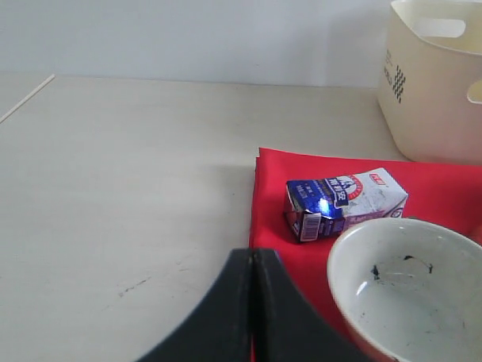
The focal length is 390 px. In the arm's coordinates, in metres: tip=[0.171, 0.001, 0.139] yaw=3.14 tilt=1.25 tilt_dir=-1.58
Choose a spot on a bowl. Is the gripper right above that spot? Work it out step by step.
Bowl: pixel (421, 302)
Going straight down, the gripper lands: below the picture
Error right in the picture ≈ 0.131 m
Error up in the picture ≈ 0.100 m
Picture right, in the arm's axes = (cos(yaw), sin(yaw)) = (cos(3.14), sin(3.14)) = (-1.000, 0.002)
Picture up, in the arm's axes = (-sin(yaw), cos(yaw)) = (-0.002, -1.000)
Move = error right * picture right + error up * picture up = 0.131 * (-1.000, 0.002) + 0.100 * (-0.002, -1.000) = (-0.131, -0.100) m
Goal = tip + move = (0.171, 0.001) + (-0.131, -0.100) = (0.040, -0.099) m
Length of the move = sqrt((-0.131)^2 + (-0.100)^2) = 0.165 m
Lined up (within 0.02 m)? 0.165 >= 0.02, so no
